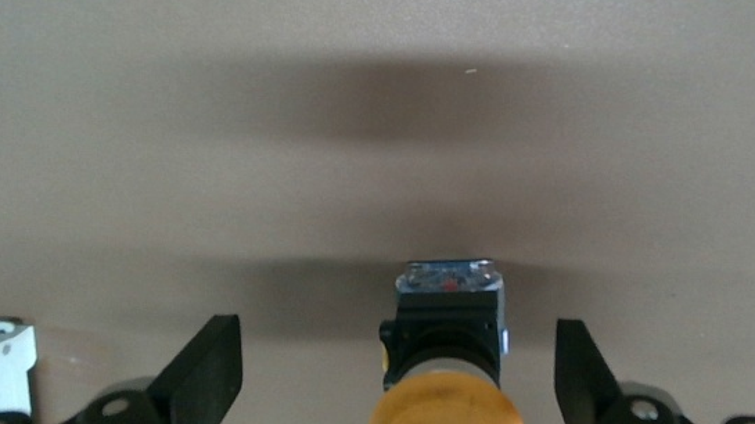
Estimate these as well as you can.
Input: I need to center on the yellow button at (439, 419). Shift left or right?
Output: right
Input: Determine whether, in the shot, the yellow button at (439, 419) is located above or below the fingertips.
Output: below
